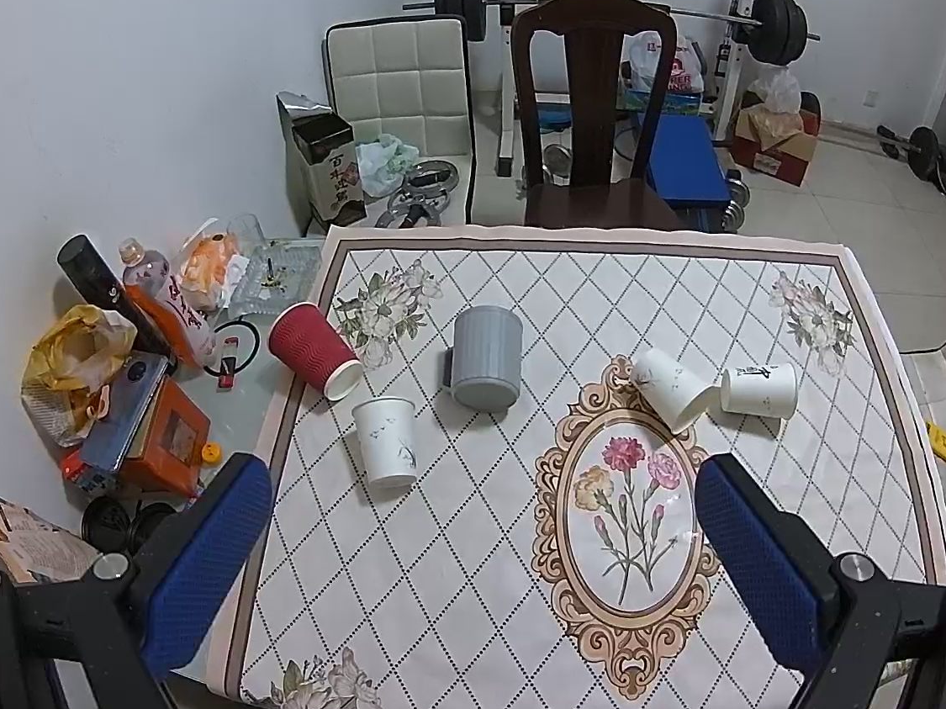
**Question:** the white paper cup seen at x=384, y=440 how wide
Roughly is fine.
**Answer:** 60 millimetres

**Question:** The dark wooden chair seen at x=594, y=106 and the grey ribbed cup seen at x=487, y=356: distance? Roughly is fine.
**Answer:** 923 millimetres

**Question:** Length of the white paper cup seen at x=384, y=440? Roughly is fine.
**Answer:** 100 millimetres

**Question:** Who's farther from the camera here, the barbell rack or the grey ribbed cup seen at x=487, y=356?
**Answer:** the barbell rack

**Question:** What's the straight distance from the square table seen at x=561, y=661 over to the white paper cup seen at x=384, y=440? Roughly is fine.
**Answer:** 302 millimetres

